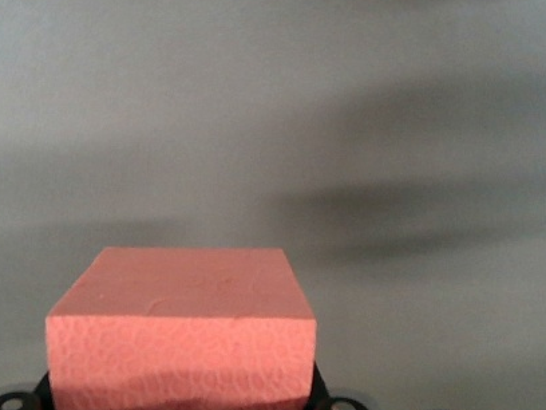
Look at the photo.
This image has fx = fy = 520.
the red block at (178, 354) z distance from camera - 11.3 cm
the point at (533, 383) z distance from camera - 36.0 cm
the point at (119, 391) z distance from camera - 11.3 cm
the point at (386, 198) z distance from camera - 31.5 cm
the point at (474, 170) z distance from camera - 31.6 cm
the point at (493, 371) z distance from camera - 35.5 cm
